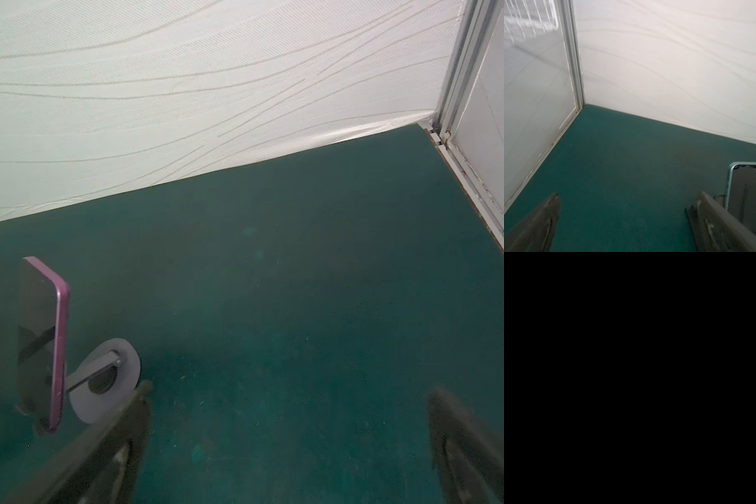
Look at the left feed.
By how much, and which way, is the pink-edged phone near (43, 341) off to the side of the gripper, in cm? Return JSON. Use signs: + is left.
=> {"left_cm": 21.8}
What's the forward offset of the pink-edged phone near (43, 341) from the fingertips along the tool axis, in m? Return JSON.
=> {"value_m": 0.129}
